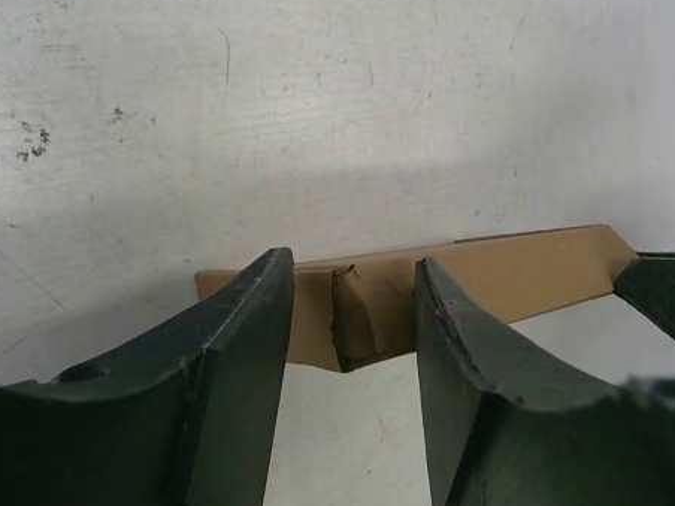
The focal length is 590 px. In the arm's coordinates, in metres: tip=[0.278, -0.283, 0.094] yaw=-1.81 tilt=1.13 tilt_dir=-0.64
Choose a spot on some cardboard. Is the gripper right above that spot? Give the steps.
Cardboard: at (351, 323)
Going straight down, the gripper lands at: (350, 266)
Gap right in the picture ≈ -0.002 m
Gap up in the picture ≈ -0.013 m
Picture right, in the arm's axes = (cos(yaw), sin(yaw)) = (cos(-1.81), sin(-1.81)) = (-0.237, -0.972)
Picture up, in the arm's axes = (-sin(yaw), cos(yaw)) = (0.972, -0.237)
Move = gap right × picture right + gap up × picture up = -0.002 × (-0.237, -0.972) + (-0.013) × (0.972, -0.237) = (-0.012, 0.005) m
Goal = tip + move = (0.278, -0.283) + (-0.012, 0.005) = (0.266, -0.278) m
Distance to move = √((-0.012)² + 0.005²) = 0.013 m
Lined up (within 0.02 m)? 0.013 < 0.02, so yes
